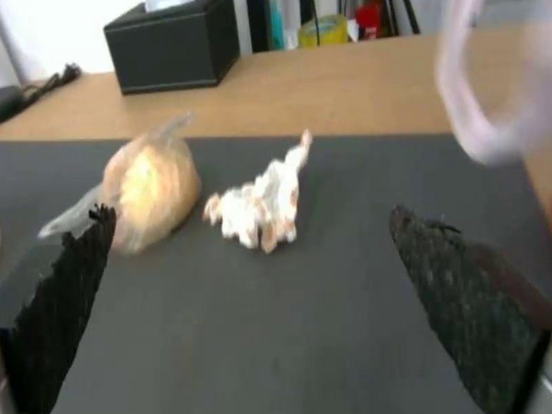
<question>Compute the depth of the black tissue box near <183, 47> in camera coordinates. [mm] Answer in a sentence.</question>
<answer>The camera sees the black tissue box near <183, 47> at a depth of 545 mm.</answer>
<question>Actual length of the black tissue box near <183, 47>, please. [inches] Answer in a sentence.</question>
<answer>Based on the photo, the length of the black tissue box near <183, 47> is estimated at 9.0 in.</answer>
